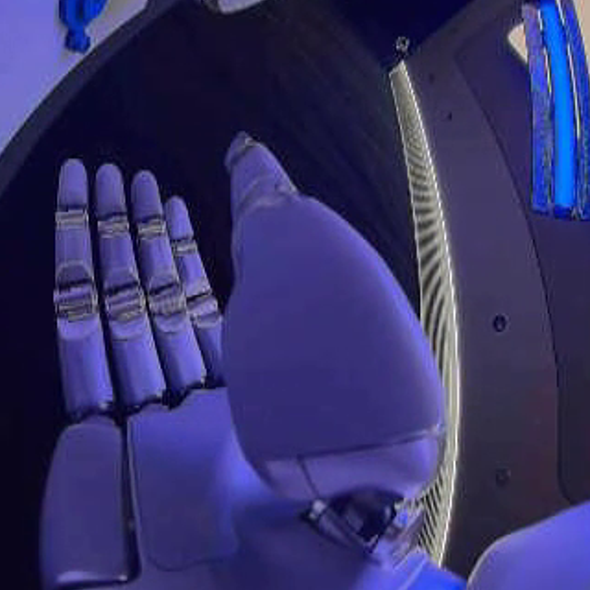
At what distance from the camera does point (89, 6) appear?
~0.09 m

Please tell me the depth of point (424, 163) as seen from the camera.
~2.09 m

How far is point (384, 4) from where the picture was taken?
~1.81 m

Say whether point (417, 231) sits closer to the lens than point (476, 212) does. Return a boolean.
false

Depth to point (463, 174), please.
~1.73 m

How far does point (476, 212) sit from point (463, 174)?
~0.31 m

